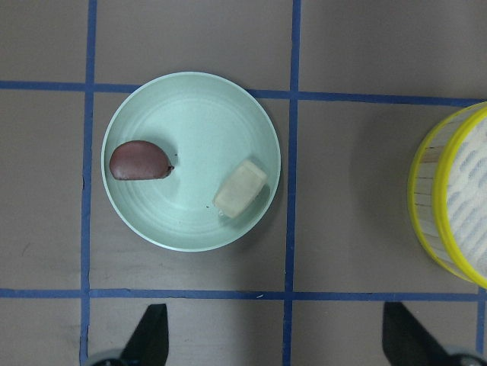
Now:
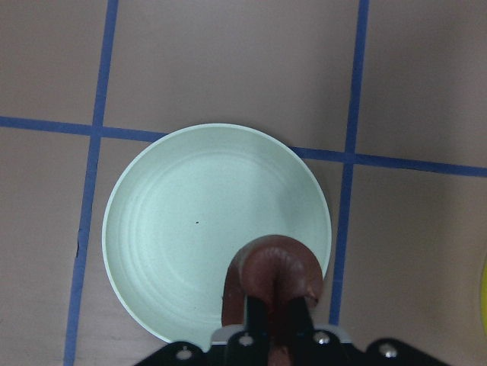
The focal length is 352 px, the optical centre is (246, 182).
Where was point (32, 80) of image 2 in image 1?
[33, 50]
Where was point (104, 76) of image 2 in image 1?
[91, 43]
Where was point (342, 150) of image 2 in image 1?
[288, 89]
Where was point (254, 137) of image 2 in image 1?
[215, 82]
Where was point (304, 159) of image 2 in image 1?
[258, 98]
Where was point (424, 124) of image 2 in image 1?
[354, 63]
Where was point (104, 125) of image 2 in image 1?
[95, 82]
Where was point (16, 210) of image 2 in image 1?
[31, 156]
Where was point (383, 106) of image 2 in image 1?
[319, 50]
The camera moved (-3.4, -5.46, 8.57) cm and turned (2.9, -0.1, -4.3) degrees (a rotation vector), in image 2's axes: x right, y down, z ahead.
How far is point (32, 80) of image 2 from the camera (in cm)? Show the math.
Match in image 1: (33, 50)
Lens distortion: small
Corrected for the turn = (33, 50) rotated by (-2.9, 0.1, 4.3) degrees = (47, 55)
Shift in y = 55 - 80 = -25 px
Pixels from centre = 55 - 182 = -127 px
Depth = (focal length · move down - pixels from centre · move ahead) / shift = (352 · (-5.46) - (-127) · 8.57) / (-25) = (-1921.92 - (-1088.39)) / (-25) = -833.53 / (-25) = 33.3 cm
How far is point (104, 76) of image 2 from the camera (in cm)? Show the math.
Match in image 1: (91, 43)
Lens distortion: small
Corrected for the turn = (91, 43) rotated by (-2.9, 0.1, 4.3) degrees = (105, 52)
Shift in y = 52 - 76 = -24 px
Pixels from centre = 52 - 182 = -130 px
Depth = (focal length · move down - pixels from centre · move ahead) / shift = (352 · (-5.46) - (-130) · 8.57) / (-24) = (-1921.92 - (-1114.1)) / (-24) = -807.82 / (-24) = 33.7 cm
